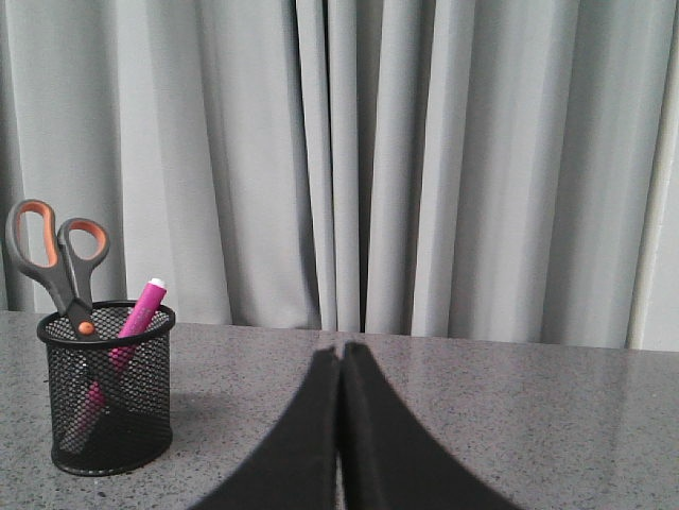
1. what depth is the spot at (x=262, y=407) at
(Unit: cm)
45.6cm.
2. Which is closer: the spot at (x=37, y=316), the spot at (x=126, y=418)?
The spot at (x=126, y=418).
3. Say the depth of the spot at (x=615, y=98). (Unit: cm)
60.3cm.
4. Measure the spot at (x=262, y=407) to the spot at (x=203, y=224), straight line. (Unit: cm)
26.8cm.
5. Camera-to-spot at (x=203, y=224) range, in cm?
63.9cm.
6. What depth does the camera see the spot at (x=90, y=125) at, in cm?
64.0cm.
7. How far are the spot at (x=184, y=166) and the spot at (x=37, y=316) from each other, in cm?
26.6cm.
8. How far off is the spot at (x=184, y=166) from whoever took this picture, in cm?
61.7cm.
